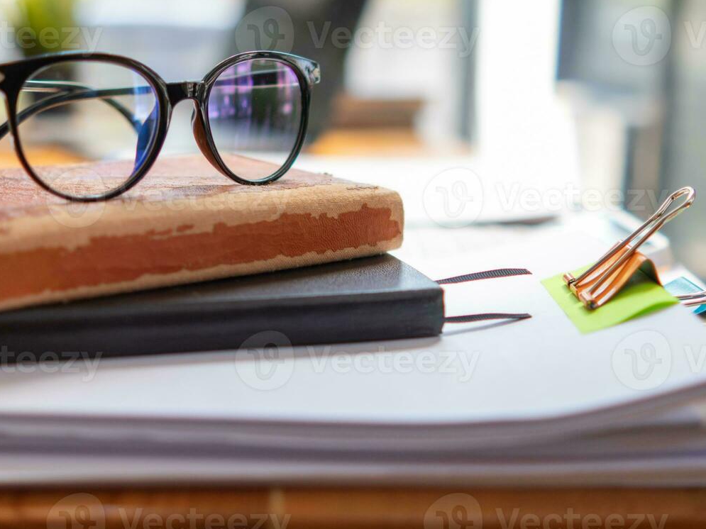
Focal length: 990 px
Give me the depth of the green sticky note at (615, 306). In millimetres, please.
Depth: 315 mm.
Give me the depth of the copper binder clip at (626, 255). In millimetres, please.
Depth: 334 mm.
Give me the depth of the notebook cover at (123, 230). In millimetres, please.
Depth: 289 mm.
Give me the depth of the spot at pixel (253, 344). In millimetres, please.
Depth: 293 mm.
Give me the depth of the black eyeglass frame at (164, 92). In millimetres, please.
Depth: 344 mm.
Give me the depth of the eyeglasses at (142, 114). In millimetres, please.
Depth: 371 mm.
